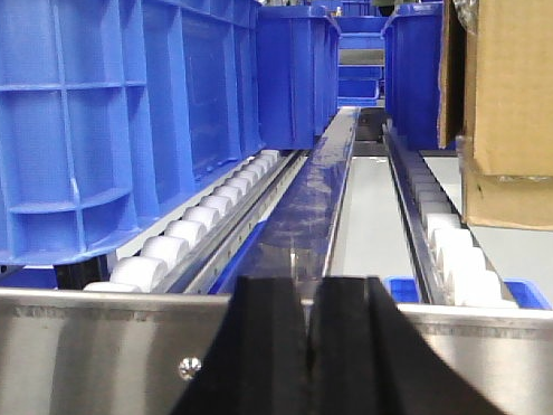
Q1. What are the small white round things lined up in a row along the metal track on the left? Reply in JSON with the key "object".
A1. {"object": "rollers"}

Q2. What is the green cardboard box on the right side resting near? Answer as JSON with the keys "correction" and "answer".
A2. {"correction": "The cardboard box on the right is brown, not green.", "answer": "It is next to the right-hand row of white rollers."}

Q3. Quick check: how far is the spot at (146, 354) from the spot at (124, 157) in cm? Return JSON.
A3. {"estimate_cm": 11.4}

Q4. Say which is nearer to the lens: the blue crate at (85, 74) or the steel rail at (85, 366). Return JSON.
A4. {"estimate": "steel rail"}

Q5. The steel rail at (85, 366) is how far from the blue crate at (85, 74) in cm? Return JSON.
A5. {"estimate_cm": 13.1}

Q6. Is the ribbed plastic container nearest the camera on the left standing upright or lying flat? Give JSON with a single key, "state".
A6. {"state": "upright"}

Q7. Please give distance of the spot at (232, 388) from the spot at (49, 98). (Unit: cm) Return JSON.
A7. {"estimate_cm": 20.8}

